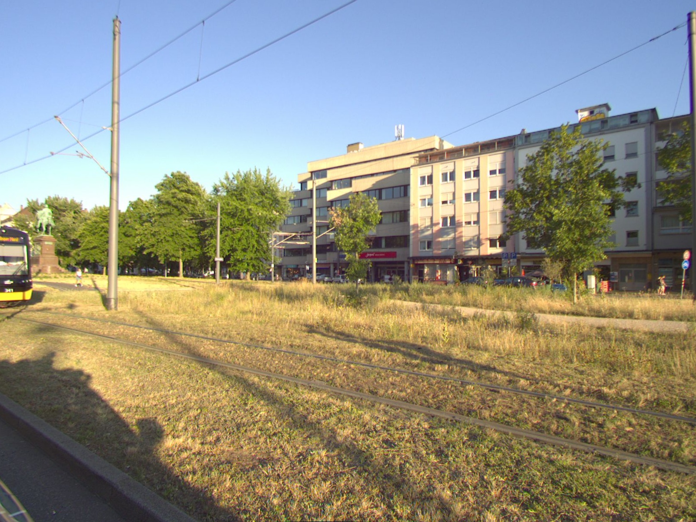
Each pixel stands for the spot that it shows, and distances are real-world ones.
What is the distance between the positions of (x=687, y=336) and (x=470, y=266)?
152 ft

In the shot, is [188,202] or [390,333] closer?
[390,333]

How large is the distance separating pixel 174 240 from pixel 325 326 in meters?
58.7

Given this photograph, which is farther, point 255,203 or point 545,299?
point 255,203

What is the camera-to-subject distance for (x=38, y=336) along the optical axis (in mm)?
9424

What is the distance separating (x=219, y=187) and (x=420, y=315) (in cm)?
5283

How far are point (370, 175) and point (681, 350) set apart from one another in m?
73.0

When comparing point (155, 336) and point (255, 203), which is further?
point (255, 203)

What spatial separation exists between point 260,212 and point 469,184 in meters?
28.3

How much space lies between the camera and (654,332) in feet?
36.1

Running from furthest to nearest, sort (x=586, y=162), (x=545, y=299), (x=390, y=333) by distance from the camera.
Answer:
(x=586, y=162), (x=545, y=299), (x=390, y=333)

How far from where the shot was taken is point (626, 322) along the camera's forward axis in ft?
42.2

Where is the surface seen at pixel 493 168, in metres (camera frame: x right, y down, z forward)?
(18.01, -11.10, 54.78)

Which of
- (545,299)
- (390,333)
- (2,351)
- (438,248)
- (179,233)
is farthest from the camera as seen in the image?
(179,233)

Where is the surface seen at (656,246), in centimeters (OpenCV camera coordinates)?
(3030, -141, 4429)

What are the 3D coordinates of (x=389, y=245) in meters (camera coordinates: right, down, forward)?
(7.66, -2.88, 80.26)

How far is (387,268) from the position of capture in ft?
254

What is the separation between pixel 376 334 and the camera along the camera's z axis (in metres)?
10.9

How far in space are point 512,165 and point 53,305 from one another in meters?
49.0

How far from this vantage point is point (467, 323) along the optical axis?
12778 millimetres

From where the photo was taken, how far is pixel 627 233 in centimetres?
4602

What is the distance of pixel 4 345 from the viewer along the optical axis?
8.12m

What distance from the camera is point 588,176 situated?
136 ft
